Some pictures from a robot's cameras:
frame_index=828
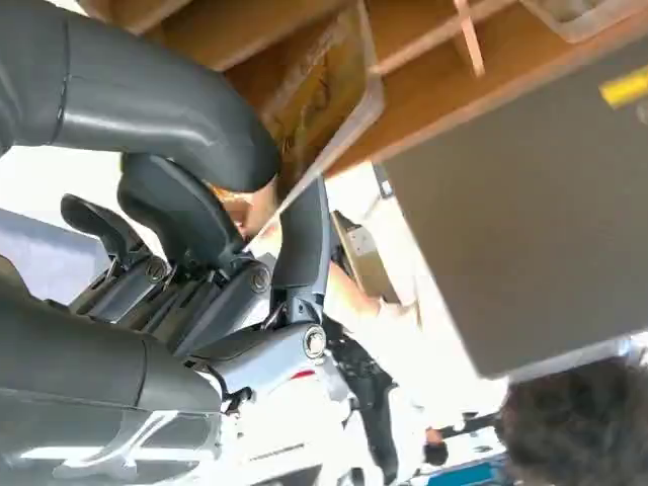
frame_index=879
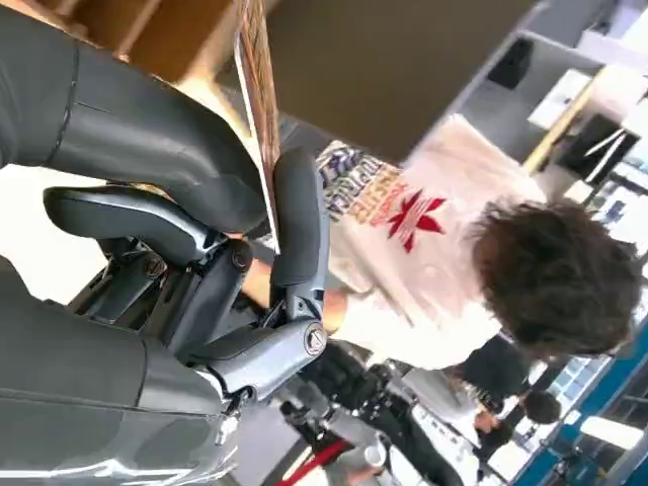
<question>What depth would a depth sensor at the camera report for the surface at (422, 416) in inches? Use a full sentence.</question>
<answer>The estimated depth of the surface at (422, 416) from the camera is 78.1 inches.</answer>
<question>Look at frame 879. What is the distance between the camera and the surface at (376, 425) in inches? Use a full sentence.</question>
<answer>The z-distance from the camera to the surface at (376, 425) is 73.5 inches.</answer>
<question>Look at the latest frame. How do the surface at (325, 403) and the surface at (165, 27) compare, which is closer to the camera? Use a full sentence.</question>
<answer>In the depth comparison of the surface at (325, 403) and the surface at (165, 27), the closer one is the surface at (165, 27).</answer>
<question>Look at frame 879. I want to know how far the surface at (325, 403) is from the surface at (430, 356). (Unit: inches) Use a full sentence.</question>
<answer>Measured in 3D, the distance from the surface at (325, 403) to the surface at (430, 356) is 47.7 inches.</answer>
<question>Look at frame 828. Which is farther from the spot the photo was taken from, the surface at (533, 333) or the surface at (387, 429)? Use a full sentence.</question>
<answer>Of the surface at (533, 333) and the surface at (387, 429), the more remote from the camera is the surface at (387, 429).</answer>
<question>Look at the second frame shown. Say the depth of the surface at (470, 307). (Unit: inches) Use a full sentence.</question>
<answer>The surface at (470, 307) has a depth from the camera of 31.2 inches.</answer>
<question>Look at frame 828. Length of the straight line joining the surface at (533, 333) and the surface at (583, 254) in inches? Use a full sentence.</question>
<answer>The distance from the surface at (533, 333) to the surface at (583, 254) is 2.1 inches.</answer>
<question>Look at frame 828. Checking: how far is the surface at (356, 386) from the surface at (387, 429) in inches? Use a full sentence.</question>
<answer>The real-world distance between the surface at (356, 386) and the surface at (387, 429) is approximately 9.3 inches.</answer>
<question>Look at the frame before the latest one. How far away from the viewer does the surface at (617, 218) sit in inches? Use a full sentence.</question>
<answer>The z-distance from the camera to the surface at (617, 218) is 10.0 inches.</answer>
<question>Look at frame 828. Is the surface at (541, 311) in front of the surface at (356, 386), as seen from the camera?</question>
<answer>yes</answer>
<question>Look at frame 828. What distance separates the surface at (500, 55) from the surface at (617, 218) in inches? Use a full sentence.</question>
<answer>The distance from the surface at (500, 55) to the surface at (617, 218) is 5.8 inches.</answer>
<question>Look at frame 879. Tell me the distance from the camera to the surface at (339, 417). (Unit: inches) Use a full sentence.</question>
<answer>From the lens, the surface at (339, 417) is about 73.2 inches away.</answer>
